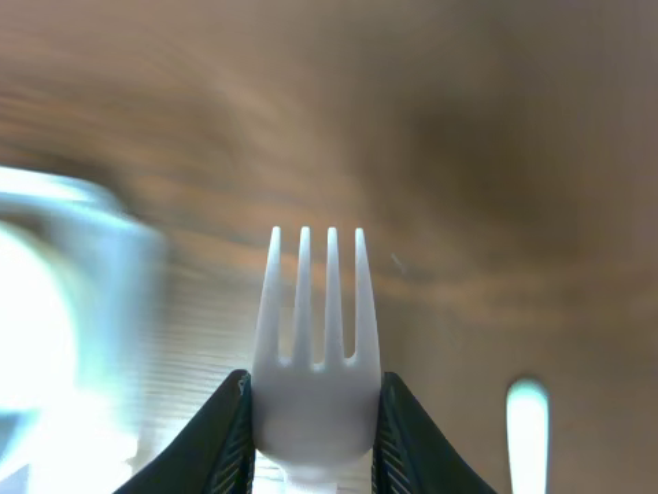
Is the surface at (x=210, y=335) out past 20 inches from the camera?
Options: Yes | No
No
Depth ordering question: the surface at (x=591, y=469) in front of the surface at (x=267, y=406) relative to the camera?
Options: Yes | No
No
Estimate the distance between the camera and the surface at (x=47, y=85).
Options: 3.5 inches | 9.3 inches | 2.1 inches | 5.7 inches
9.3 inches
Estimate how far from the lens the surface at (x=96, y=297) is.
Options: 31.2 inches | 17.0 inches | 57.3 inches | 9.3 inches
9.3 inches
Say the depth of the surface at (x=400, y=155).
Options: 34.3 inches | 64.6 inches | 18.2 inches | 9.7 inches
9.7 inches
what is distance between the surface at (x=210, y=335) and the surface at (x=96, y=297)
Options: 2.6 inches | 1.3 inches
2.6 inches
